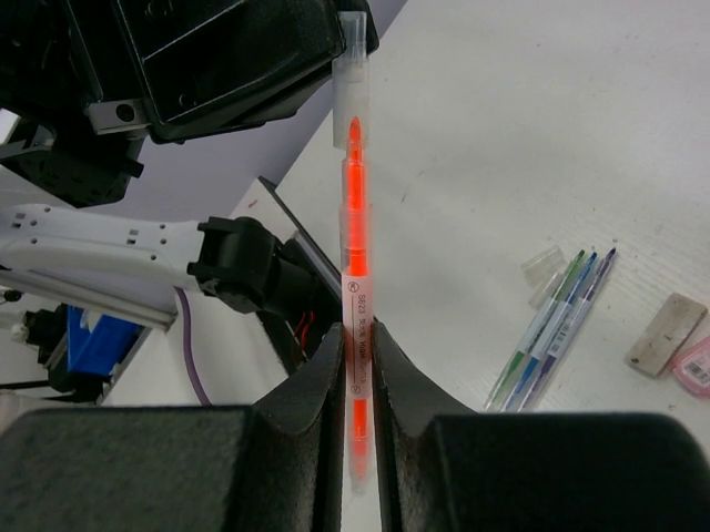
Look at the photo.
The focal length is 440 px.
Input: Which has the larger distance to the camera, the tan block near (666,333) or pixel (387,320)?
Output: Pixel (387,320) lies farther out.
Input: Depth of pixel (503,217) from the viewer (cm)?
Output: I'd estimate 39.9 cm.
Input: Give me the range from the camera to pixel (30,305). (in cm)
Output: Around 128.7 cm.
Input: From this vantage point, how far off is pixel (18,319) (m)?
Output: About 1.245 m from the camera.
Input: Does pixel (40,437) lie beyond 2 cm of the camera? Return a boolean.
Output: true
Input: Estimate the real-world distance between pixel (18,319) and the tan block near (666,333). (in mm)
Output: 1539 mm
